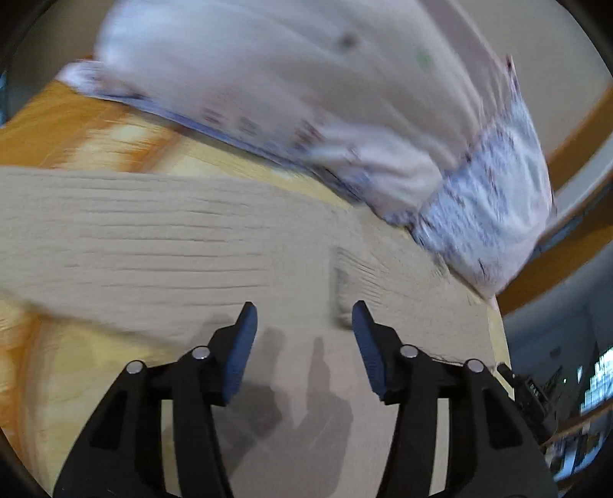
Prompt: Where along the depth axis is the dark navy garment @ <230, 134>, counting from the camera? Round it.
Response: Dark navy garment not found

Prompt: Let me know the depth of the beige ribbed knit garment @ <161, 238>. Round it.
Response: 0.14 meters

Prompt: Am I right that pixel <131, 162> is closer to the camera than pixel <460, 331>, or not? Yes or no?
Response: Yes

